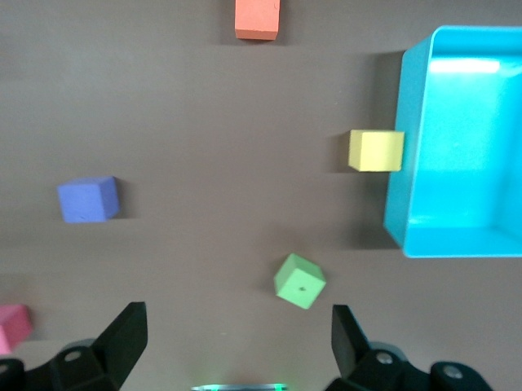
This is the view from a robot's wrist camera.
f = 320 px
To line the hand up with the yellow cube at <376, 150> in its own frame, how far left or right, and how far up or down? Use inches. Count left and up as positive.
[-7.3, 3.7]
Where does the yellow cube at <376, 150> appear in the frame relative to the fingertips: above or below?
Above.
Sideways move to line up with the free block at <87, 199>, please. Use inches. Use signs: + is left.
10.0
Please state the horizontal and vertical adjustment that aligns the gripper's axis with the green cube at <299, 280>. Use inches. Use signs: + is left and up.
[-3.0, -4.8]
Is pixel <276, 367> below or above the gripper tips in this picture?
Below.
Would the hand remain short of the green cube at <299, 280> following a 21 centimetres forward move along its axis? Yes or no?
Yes.
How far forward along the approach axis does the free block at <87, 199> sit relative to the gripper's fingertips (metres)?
0.324
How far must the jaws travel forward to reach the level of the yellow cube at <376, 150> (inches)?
12.8
